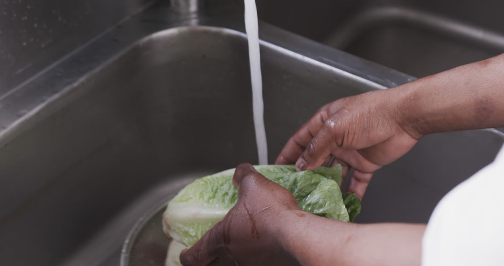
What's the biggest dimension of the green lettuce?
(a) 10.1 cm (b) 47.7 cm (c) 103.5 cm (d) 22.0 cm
(d) 22.0 cm

